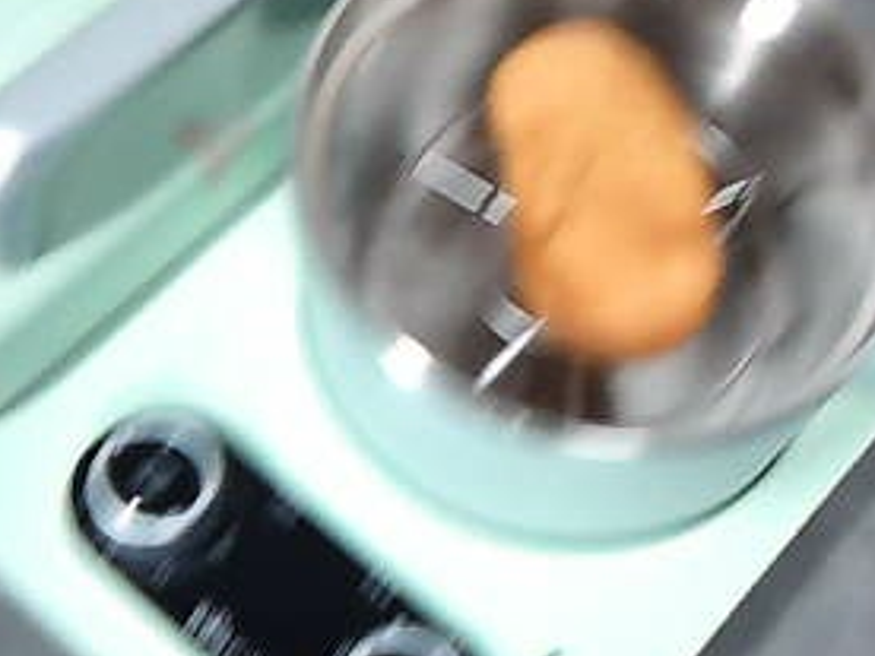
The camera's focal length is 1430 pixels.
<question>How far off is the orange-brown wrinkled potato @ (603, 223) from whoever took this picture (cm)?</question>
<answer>34.1 centimetres</answer>
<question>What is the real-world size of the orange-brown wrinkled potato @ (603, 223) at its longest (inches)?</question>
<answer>3.6 inches</answer>
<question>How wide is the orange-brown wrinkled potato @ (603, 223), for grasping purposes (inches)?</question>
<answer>2.0 inches</answer>
